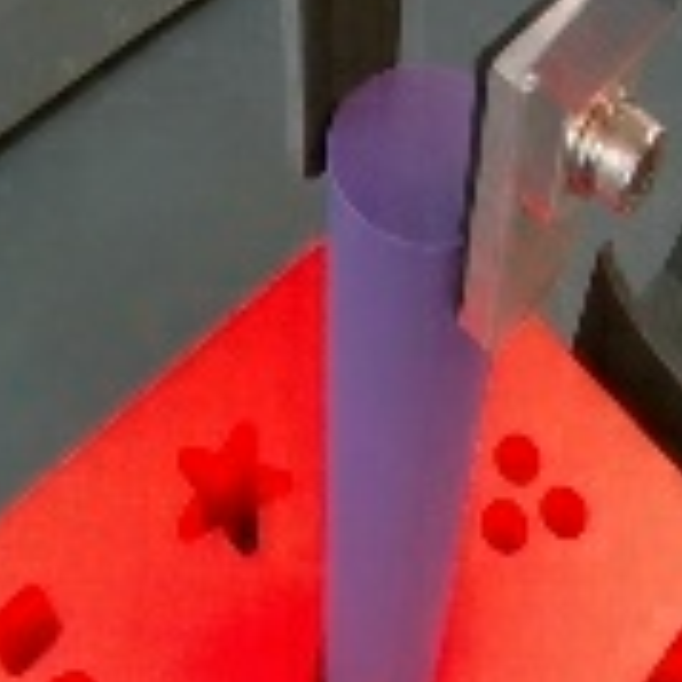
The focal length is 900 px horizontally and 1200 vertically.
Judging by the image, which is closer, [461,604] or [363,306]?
[363,306]

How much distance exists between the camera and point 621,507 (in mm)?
286

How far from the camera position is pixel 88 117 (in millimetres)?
433

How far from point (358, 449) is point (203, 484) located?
0.14 metres

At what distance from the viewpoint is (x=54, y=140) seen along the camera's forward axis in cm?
42.6

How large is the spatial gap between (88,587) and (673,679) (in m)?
0.18

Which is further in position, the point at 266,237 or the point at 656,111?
the point at 656,111

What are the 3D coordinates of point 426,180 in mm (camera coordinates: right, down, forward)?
(14, -19, 142)

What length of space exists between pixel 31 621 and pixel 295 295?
12.1 centimetres

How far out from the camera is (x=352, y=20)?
145 millimetres

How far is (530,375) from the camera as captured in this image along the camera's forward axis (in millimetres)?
309

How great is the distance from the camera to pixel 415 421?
160 millimetres

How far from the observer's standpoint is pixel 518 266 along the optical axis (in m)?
0.13

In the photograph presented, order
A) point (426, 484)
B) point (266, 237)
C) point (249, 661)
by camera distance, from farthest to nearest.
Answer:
point (266, 237), point (249, 661), point (426, 484)

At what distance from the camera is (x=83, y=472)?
292 millimetres

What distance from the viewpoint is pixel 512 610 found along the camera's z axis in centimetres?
27.0

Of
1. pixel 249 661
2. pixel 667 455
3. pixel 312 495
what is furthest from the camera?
pixel 667 455

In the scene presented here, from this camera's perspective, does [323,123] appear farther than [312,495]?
No

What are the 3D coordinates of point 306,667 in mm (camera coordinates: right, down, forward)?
(-10, 72, 262)

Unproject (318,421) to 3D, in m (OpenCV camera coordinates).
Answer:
(-0.007, 0.020, 0.300)

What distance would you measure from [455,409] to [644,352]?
16.8 centimetres

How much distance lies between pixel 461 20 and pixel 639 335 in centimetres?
20.7

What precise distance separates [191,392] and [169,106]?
16.7 cm
